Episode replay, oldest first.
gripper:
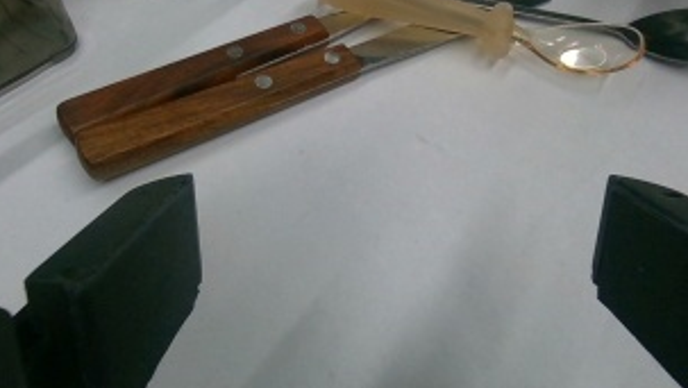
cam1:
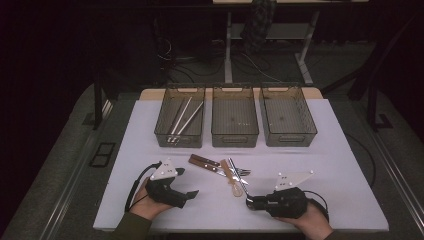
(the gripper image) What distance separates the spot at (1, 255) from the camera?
The spot at (1, 255) sits 14.0 centimeters from the camera.

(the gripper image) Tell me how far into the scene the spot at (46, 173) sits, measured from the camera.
The z-distance from the camera to the spot at (46, 173) is 15.5 centimeters.

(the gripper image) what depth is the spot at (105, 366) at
The camera sees the spot at (105, 366) at a depth of 6.6 centimeters.

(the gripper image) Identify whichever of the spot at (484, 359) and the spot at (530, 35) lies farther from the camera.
Depth comparison of the spot at (484, 359) and the spot at (530, 35): the farther is the spot at (530, 35).

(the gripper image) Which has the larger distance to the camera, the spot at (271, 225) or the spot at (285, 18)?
Of the spot at (271, 225) and the spot at (285, 18), the camera is farther from the spot at (285, 18).

